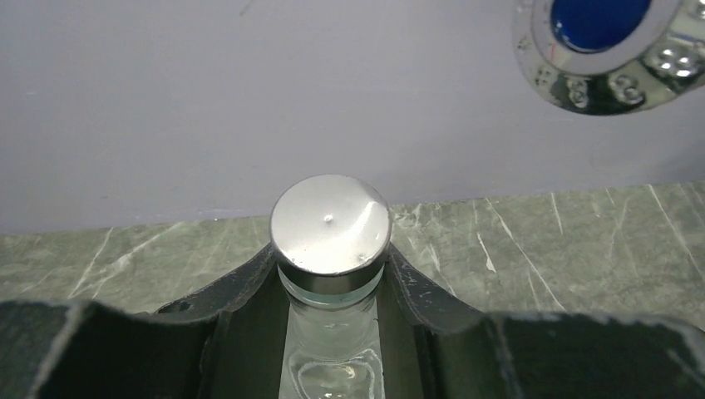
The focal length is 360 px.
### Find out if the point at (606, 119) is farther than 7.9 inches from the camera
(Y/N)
Y.

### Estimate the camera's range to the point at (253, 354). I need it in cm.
8.4

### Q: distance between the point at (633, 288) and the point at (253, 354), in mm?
436

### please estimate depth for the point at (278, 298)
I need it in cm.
11.0

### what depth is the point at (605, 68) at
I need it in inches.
2.5

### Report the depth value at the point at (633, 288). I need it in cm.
37.5

